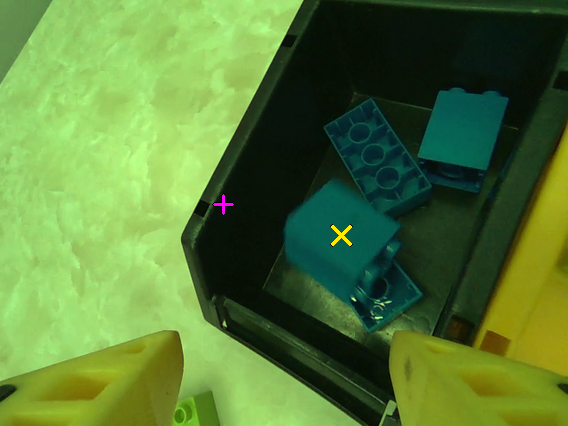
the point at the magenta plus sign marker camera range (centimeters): 16.1
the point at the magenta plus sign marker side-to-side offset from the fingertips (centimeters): left 2.8
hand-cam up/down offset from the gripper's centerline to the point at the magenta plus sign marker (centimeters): up 0.8
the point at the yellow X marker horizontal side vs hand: right
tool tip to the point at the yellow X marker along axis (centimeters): 6.4
